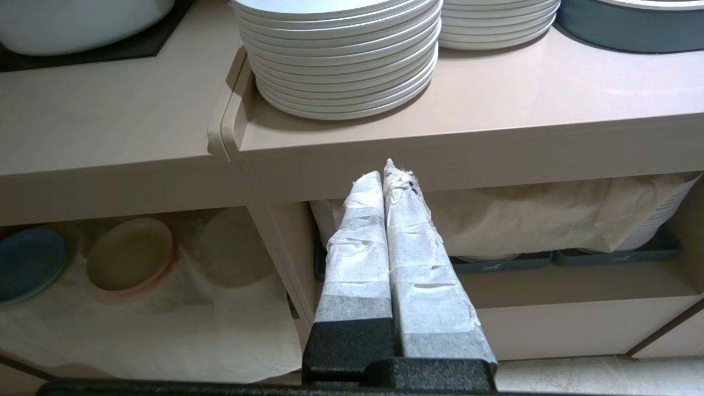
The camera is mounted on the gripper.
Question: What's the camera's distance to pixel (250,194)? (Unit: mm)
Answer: Depth: 452 mm.

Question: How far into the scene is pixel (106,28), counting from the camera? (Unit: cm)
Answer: Roughly 59.3 cm from the viewpoint.

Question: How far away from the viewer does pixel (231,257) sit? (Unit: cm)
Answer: Its depth is about 79.1 cm.

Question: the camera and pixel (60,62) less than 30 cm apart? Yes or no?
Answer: No

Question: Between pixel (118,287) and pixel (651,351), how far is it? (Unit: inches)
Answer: Somewhere around 55.8 in.

